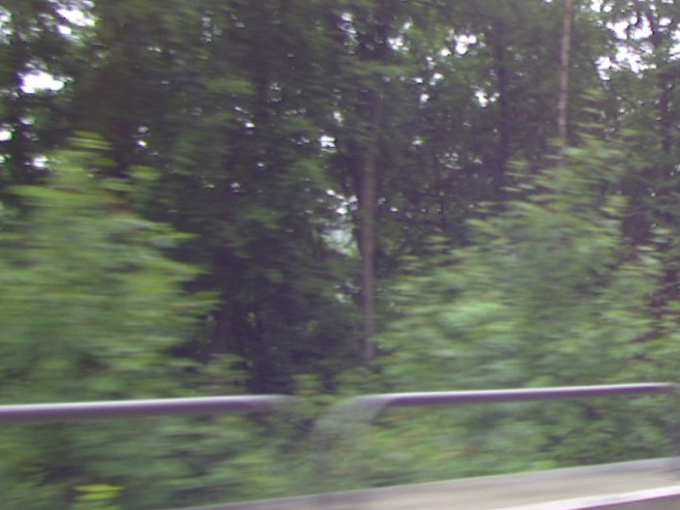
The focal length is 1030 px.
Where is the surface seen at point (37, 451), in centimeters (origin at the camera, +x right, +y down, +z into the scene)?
(-245, 157, 870)

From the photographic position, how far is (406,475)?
8.30m

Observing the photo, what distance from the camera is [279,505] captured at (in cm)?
957

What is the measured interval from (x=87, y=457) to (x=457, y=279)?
4742mm

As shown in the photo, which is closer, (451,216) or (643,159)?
(643,159)

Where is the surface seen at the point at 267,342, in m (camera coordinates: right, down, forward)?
(-1.53, 1.86, 22.60)

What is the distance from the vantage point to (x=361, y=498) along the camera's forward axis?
384 inches

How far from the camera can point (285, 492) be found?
9654mm

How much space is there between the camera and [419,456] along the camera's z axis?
8.27 metres

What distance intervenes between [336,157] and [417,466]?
50.4 feet

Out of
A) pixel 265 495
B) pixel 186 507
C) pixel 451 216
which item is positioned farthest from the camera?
pixel 451 216

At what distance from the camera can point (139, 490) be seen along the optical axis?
8.24m

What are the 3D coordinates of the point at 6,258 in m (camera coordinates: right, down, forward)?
(-2.82, 0.04, 9.29)

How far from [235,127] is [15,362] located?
11.6 metres

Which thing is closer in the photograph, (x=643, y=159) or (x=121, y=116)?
(x=121, y=116)

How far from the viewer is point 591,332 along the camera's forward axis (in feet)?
34.5

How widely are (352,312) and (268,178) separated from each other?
2.80 meters

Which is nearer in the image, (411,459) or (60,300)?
(411,459)

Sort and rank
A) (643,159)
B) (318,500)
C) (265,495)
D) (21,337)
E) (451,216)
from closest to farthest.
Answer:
1. (21,337)
2. (318,500)
3. (265,495)
4. (643,159)
5. (451,216)

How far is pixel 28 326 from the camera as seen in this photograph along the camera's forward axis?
28.1ft

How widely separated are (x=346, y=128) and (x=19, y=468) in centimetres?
1125

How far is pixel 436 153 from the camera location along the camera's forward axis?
30.9 metres

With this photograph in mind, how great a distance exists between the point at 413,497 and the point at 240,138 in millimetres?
12483
